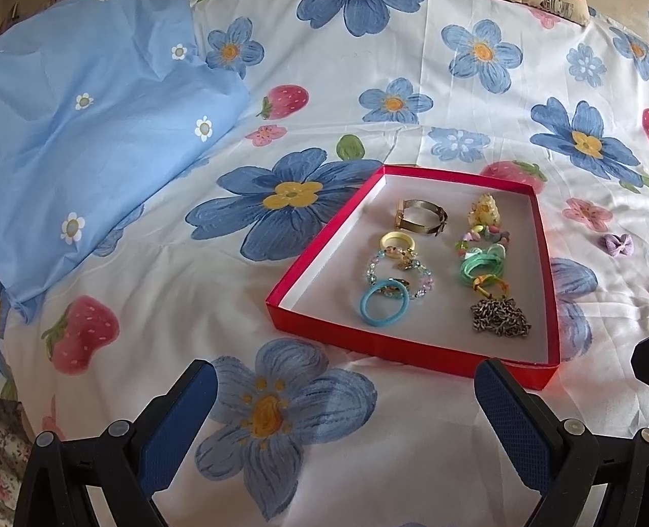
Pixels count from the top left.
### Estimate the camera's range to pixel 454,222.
33.3 centimetres

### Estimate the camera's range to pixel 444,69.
51.4 centimetres

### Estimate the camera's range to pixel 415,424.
15.0 centimetres

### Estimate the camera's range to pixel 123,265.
33.8 centimetres

